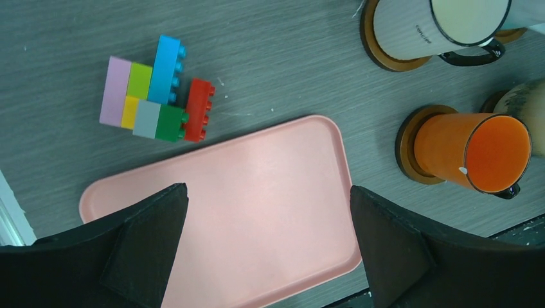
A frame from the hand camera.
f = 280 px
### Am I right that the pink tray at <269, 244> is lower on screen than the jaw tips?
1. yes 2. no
1

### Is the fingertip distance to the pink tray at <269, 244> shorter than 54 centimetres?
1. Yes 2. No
1

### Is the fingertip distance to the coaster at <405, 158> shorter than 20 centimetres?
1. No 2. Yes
1

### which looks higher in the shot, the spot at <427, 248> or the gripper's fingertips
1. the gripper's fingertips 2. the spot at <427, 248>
1

